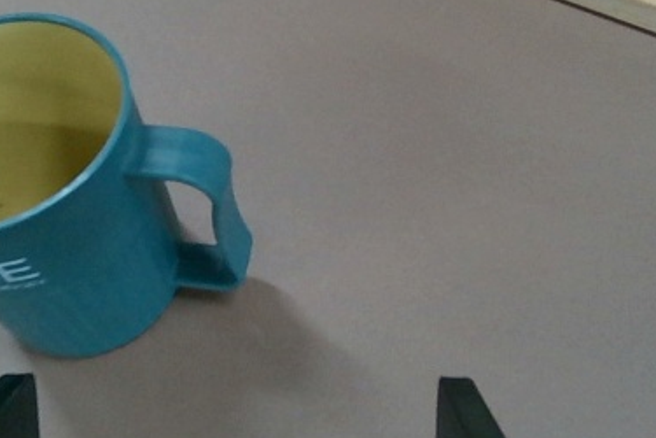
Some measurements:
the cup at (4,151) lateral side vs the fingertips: left
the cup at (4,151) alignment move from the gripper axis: left 9.1 cm, up 5.8 cm
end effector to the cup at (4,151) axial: 9.0 cm
